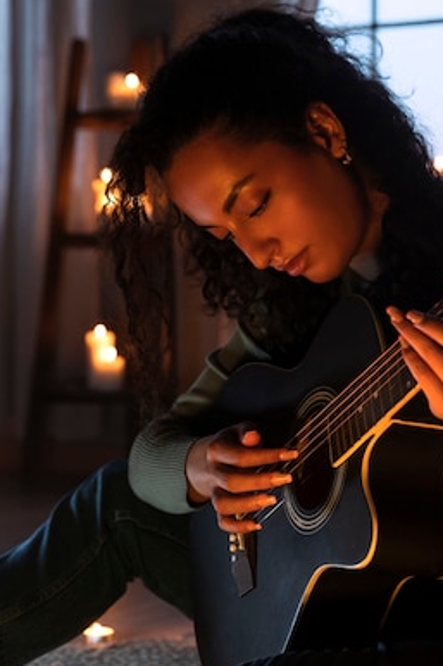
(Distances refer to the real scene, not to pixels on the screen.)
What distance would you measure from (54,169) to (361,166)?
254 cm

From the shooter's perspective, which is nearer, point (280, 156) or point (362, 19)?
point (280, 156)

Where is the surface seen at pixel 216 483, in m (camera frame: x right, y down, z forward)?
(-0.01, 0.15, 1.31)

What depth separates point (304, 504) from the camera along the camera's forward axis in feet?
4.08

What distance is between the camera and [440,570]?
1.12 metres

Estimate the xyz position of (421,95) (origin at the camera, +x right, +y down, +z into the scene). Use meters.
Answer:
(0.54, -0.64, 3.50)

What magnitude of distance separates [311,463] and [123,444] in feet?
8.20

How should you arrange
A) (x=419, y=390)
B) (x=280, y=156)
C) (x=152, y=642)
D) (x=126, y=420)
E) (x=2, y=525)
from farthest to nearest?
1. (x=126, y=420)
2. (x=2, y=525)
3. (x=152, y=642)
4. (x=280, y=156)
5. (x=419, y=390)

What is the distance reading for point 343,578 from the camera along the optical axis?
1146 millimetres

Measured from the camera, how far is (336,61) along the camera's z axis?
139 cm

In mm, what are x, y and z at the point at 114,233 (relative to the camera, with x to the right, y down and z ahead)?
(-129, -120, 1562)

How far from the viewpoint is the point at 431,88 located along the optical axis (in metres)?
3.52

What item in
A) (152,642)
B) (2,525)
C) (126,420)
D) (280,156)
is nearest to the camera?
(280,156)

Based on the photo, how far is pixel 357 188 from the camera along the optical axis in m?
1.31

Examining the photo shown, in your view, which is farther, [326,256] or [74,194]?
[74,194]

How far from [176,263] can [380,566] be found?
2.42 m

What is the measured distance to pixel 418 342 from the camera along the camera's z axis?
0.96m

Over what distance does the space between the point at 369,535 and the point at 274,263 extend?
12.2 inches

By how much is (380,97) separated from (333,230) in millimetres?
185

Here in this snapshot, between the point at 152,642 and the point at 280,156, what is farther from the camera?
the point at 152,642

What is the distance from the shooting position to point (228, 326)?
3.37 m

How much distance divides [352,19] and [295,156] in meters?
2.45

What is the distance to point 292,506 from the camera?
4.12 ft
